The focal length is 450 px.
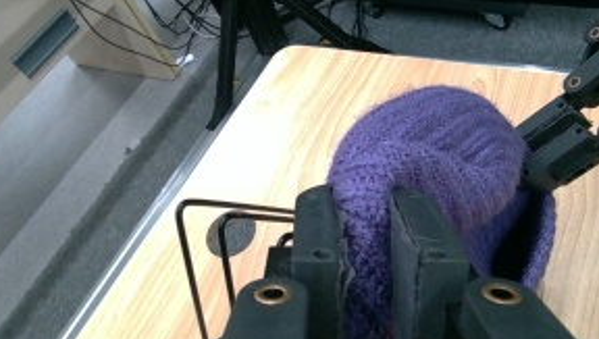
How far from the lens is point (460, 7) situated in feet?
4.18

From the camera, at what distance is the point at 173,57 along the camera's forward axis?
5.348ft

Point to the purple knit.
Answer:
(369, 261)

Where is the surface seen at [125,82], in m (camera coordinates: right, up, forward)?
(-0.627, 0.313, 1.670)

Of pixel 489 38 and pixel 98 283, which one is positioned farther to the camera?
pixel 489 38

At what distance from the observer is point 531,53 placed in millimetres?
1203

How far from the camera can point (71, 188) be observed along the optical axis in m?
1.42

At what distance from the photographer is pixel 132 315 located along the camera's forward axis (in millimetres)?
394

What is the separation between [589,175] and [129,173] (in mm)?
1275

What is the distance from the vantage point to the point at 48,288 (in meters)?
1.21

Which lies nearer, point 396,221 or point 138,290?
point 396,221

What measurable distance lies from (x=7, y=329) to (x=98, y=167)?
0.52 meters

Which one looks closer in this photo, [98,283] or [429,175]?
[429,175]

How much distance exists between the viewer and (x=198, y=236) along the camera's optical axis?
42.4 centimetres

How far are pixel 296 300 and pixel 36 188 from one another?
64.50 inches

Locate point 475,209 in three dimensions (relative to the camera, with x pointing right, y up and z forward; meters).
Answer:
(0.054, -0.012, 0.137)

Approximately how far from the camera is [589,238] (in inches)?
12.40

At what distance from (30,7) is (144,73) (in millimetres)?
481
